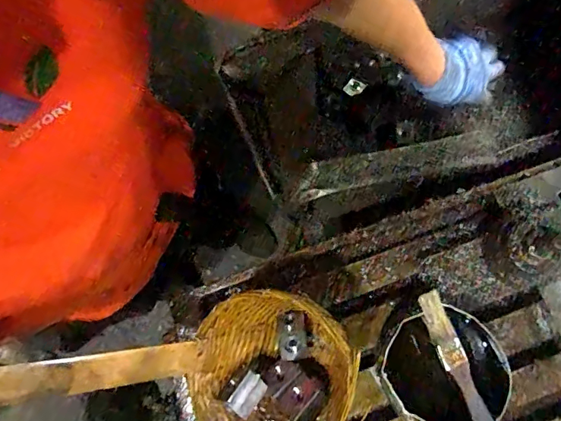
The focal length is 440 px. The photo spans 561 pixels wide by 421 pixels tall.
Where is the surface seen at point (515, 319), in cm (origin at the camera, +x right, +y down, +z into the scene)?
(22.9, 10.7, 41.0)

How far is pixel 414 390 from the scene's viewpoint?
1.327 ft

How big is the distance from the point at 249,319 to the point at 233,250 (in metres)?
0.092

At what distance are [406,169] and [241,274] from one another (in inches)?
7.68

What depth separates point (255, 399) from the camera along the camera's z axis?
37.4 centimetres

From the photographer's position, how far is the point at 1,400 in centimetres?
30.2

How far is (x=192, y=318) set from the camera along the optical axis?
0.428 metres

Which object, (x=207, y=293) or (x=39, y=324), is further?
(x=207, y=293)

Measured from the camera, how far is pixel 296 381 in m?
0.387

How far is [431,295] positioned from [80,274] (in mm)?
281

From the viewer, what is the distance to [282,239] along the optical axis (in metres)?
0.457

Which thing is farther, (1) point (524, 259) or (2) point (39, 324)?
(1) point (524, 259)

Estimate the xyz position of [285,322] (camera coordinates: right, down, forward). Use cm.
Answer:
(0.6, 9.8, 39.3)

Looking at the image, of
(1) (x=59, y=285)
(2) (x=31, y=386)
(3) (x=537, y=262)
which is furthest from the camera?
(3) (x=537, y=262)

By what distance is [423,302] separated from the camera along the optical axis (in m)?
0.365

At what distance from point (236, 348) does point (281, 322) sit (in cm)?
4.4

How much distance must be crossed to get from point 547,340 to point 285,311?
0.251 metres

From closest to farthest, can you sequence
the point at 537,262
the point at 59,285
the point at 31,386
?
the point at 31,386, the point at 59,285, the point at 537,262

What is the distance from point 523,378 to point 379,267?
167 millimetres

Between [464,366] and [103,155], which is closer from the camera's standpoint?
[103,155]

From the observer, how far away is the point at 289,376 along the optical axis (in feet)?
1.281

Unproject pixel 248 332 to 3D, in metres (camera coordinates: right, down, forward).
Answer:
(-0.026, 0.105, 0.391)

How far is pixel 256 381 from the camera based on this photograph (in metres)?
0.382
